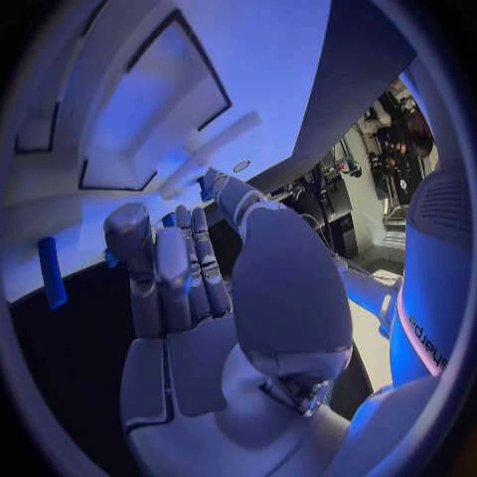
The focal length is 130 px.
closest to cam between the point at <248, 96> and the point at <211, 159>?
The point at <248, 96>
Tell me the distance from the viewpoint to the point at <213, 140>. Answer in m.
About 0.091 metres
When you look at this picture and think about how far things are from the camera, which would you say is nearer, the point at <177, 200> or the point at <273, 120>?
The point at <273, 120>
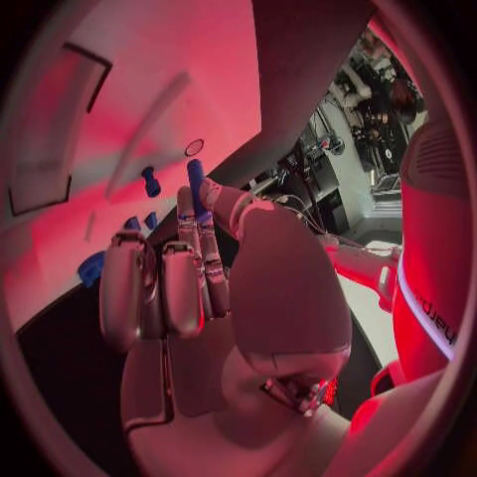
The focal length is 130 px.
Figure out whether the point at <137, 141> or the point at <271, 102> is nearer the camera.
The point at <137, 141>
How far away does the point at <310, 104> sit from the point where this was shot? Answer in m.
About 0.181 metres
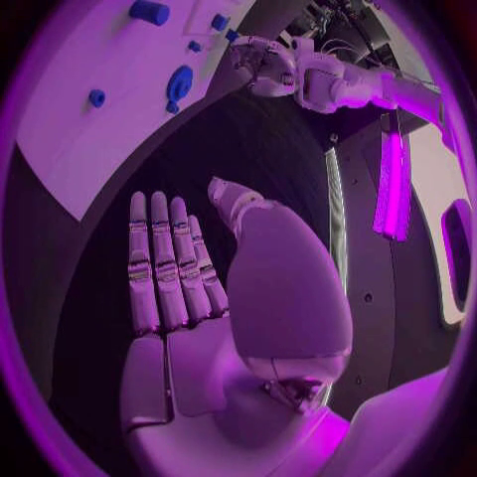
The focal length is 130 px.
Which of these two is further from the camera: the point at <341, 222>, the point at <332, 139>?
The point at <332, 139>
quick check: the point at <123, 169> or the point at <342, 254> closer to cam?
The point at <123, 169>
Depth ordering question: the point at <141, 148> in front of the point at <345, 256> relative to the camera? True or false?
True
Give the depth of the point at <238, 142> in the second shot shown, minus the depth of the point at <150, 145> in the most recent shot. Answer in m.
-0.064 metres
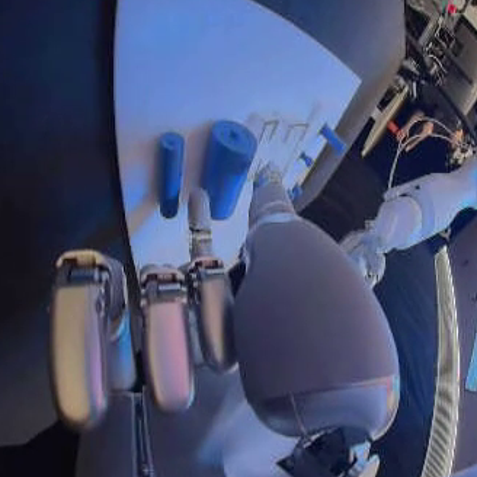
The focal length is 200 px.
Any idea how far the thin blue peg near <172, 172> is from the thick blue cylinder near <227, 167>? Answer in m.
About 0.037 metres
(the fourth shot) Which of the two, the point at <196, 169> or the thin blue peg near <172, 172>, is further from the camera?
The point at <196, 169>
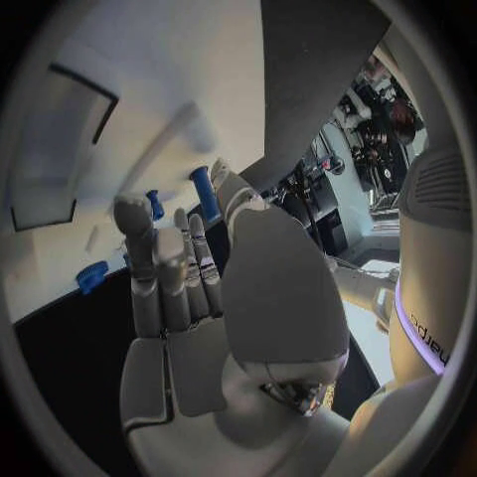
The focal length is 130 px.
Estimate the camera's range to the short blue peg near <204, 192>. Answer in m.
About 0.123 metres
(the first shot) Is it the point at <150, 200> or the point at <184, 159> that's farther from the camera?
The point at <150, 200>
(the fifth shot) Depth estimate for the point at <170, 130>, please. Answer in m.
About 0.069 metres
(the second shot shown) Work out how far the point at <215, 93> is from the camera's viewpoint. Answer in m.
About 0.081 metres
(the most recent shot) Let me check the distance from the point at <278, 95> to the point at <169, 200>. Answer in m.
About 0.144 metres
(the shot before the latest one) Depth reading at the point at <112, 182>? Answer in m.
About 0.101 metres
